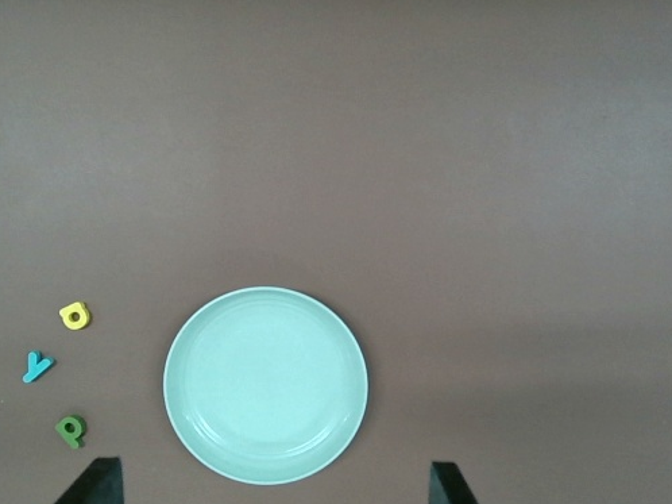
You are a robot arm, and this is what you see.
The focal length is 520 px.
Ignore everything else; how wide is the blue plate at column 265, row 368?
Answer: 19.6 centimeters
